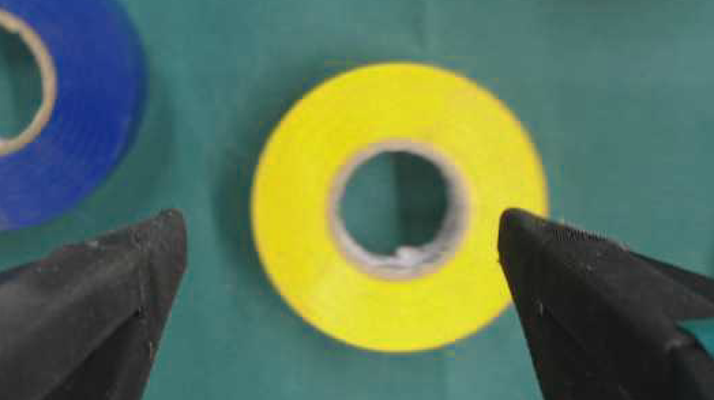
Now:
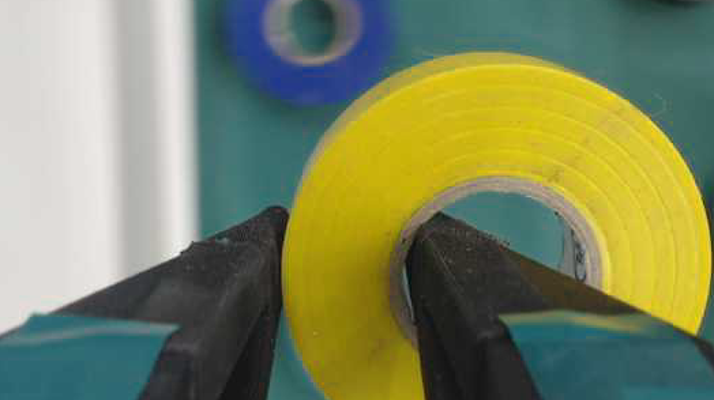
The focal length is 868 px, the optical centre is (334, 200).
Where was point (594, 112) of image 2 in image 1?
moved
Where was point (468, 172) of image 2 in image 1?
moved
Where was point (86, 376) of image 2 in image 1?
on the gripper
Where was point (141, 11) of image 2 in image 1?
out of view
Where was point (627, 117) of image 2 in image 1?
moved
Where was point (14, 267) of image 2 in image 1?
out of view
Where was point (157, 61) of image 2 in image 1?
out of view
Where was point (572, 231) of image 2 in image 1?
moved
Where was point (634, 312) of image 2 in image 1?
on the gripper
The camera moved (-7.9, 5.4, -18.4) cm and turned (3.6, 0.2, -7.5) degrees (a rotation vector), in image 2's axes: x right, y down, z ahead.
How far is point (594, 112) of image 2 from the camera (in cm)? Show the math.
Match in image 1: it moved, so can't triangulate
Estimated depth ~ 13.5 cm
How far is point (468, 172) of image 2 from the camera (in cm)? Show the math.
Match in image 1: it moved, so can't triangulate
Estimated depth ~ 14.0 cm
